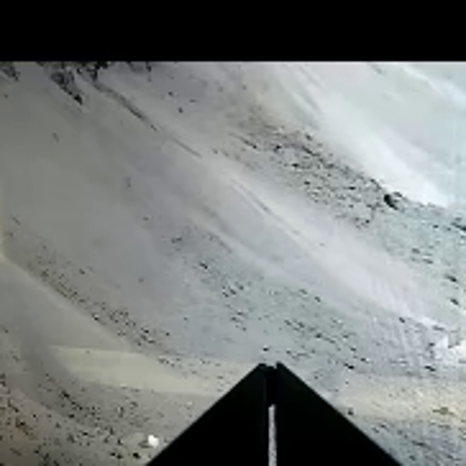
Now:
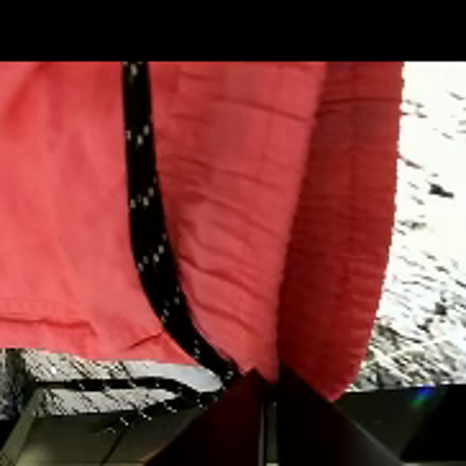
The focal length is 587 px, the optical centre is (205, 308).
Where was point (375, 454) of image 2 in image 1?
on the gripper
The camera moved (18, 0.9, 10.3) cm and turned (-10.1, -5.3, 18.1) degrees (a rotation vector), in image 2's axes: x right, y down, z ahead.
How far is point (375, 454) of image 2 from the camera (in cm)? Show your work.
In image 1: it moves with the camera, so can't triangulate
Estimated depth ≈ 11.1 cm
